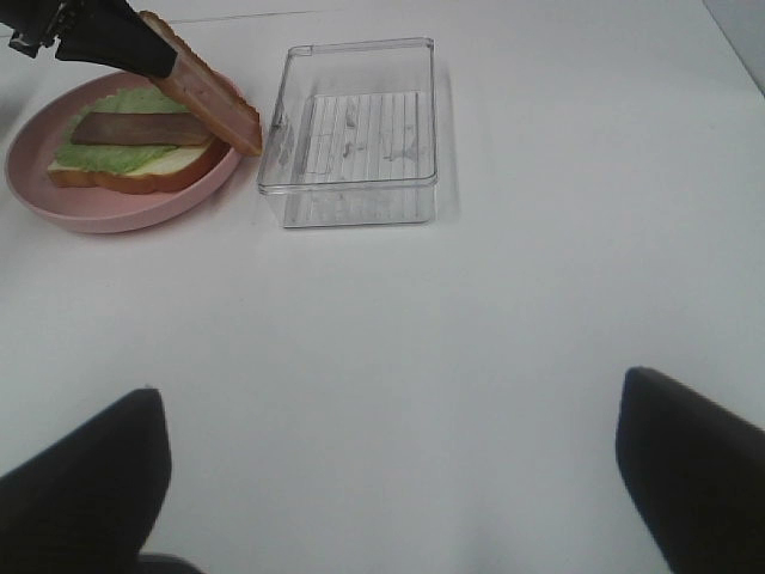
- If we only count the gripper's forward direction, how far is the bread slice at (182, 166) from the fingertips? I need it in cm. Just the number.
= 38.6
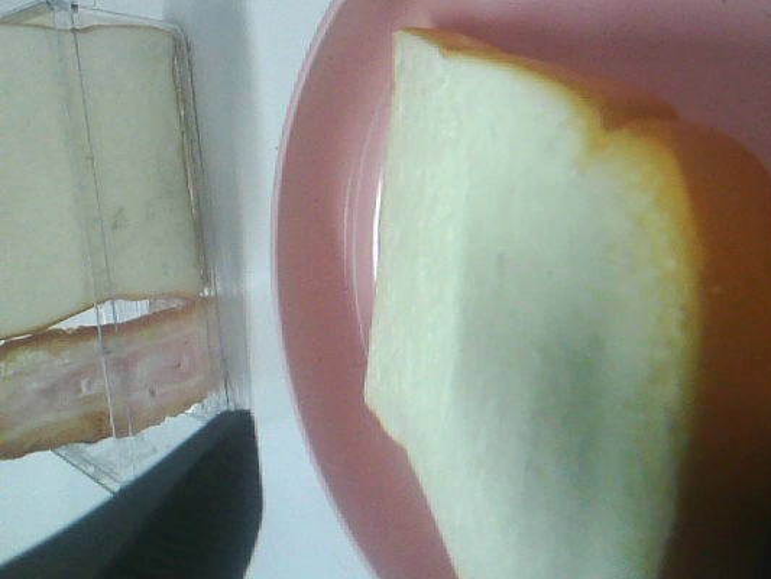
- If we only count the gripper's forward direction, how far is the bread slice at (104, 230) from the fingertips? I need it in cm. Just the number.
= 15.0
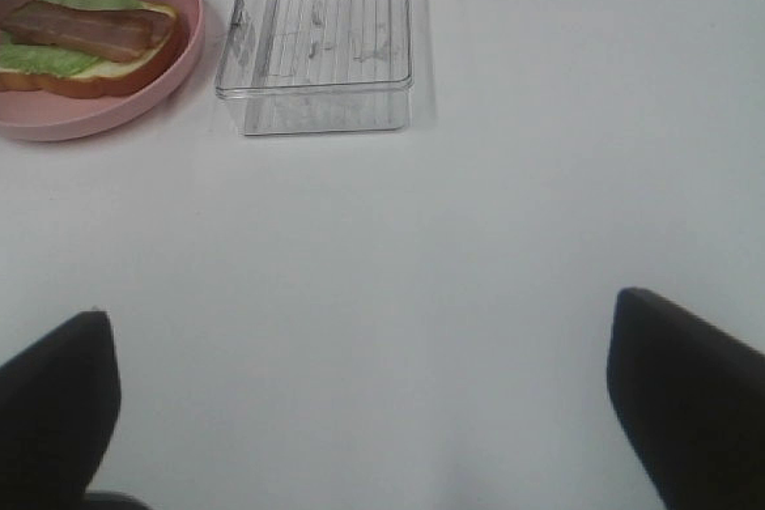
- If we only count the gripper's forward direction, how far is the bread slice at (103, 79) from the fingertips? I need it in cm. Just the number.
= 38.2
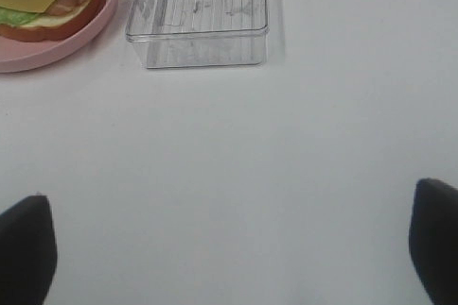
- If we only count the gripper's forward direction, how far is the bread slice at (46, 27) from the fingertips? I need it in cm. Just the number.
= 38.2
